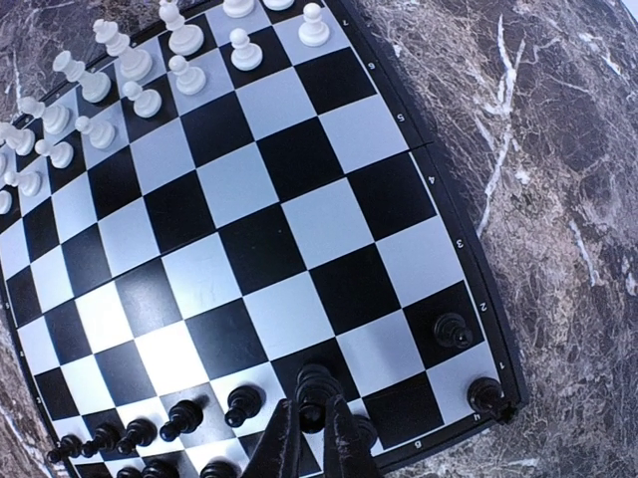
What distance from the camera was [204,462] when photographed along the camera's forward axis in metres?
0.144

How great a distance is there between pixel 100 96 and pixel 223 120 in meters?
0.083

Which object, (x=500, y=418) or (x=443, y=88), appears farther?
(x=443, y=88)

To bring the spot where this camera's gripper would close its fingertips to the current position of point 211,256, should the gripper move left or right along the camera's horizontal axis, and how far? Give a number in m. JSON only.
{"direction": "left", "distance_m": 0.045}

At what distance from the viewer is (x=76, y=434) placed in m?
0.150

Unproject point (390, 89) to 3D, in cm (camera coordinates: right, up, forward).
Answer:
(3.9, 7.4, 15.3)

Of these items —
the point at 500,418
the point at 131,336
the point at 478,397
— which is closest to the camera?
the point at 500,418

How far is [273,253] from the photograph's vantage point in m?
0.150

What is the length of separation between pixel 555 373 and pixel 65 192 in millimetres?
301

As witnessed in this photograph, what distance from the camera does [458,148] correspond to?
0.164 m

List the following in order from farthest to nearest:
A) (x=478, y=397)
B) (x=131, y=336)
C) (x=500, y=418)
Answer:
(x=131, y=336), (x=478, y=397), (x=500, y=418)

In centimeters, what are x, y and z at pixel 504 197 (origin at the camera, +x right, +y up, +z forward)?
(10.3, 2.2, 16.0)

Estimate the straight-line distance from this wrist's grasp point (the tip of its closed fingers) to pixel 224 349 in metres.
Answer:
0.067

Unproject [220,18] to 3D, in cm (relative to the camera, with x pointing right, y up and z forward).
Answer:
(-5.1, 12.6, 16.2)

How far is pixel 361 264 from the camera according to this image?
0.147 meters

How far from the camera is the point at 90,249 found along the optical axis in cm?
15.7

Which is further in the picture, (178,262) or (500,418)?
(178,262)

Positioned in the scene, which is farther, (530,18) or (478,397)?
(530,18)

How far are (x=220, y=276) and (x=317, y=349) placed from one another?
0.054 m

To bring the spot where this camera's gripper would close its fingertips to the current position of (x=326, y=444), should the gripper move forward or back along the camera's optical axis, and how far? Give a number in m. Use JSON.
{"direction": "back", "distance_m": 0.025}

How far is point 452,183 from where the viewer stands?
0.148 metres

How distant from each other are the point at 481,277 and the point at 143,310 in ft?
0.532

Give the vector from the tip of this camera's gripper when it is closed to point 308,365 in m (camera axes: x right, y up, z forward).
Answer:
(-0.001, -0.003, 0.049)

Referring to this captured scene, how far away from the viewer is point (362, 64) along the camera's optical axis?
15.5 cm

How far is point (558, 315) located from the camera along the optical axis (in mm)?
153

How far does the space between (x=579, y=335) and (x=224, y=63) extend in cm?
25.0

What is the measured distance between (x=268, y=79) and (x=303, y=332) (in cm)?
12.2
